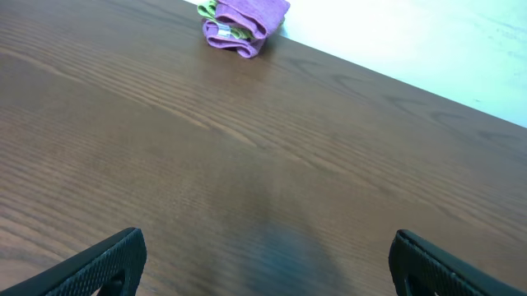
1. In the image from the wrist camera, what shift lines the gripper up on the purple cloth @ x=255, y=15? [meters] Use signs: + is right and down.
(-0.016, -0.076)
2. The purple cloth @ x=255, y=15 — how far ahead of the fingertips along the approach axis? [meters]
0.390
